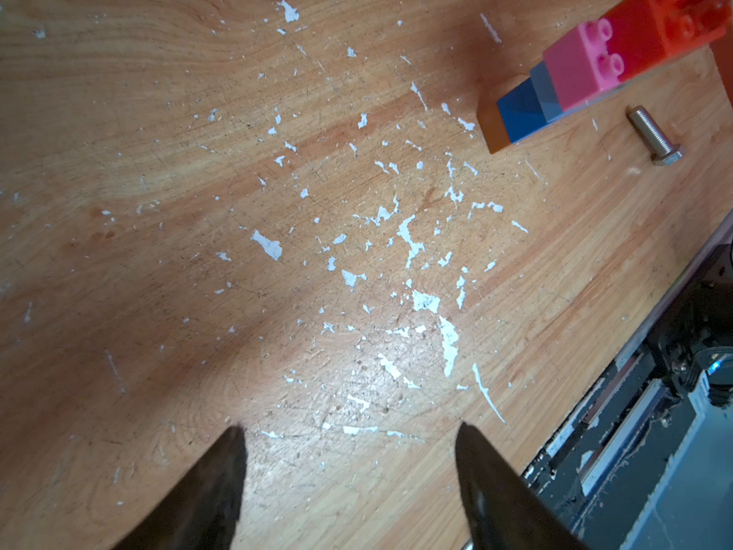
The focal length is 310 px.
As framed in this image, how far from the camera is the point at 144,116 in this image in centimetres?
15.3

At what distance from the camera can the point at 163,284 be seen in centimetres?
15.2

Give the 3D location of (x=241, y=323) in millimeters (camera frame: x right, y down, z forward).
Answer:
(-70, 25, 167)

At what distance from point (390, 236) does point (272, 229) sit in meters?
0.08

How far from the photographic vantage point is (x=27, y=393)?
12.8 centimetres

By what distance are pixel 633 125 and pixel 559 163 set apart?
0.13m

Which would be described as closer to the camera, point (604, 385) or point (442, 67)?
point (442, 67)

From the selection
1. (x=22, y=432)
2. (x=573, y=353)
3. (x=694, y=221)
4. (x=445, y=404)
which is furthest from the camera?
(x=694, y=221)

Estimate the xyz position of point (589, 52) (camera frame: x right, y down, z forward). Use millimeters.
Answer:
(107, -101, 153)

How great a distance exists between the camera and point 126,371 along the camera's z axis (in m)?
0.14

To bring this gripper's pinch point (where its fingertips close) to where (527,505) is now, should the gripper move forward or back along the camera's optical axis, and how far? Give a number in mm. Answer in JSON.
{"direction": "back", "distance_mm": 29}

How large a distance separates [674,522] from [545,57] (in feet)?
1.35

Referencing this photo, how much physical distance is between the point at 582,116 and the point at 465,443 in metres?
0.34

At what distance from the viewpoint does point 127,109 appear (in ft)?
0.49

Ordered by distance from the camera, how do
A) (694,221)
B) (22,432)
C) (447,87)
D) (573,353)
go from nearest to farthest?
(22,432) → (447,87) → (573,353) → (694,221)

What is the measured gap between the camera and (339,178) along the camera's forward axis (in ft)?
0.65

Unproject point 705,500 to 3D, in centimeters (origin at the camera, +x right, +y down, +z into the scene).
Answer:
(34.5, 21.7, 34.5)

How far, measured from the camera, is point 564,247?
11.13 inches

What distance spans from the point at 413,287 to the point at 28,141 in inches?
8.58

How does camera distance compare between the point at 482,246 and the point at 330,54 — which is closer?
the point at 330,54

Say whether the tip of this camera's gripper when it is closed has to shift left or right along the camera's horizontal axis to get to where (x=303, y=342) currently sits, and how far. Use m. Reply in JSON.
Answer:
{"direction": "left", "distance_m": 0.031}

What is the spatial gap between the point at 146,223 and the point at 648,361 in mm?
438

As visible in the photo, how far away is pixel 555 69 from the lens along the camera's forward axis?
6.62 inches

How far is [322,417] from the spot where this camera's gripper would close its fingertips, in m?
0.09

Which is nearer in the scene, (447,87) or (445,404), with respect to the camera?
(445,404)

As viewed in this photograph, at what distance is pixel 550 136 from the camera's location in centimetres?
28.7

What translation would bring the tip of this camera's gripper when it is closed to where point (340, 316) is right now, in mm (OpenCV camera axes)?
(-10, -24, 95)
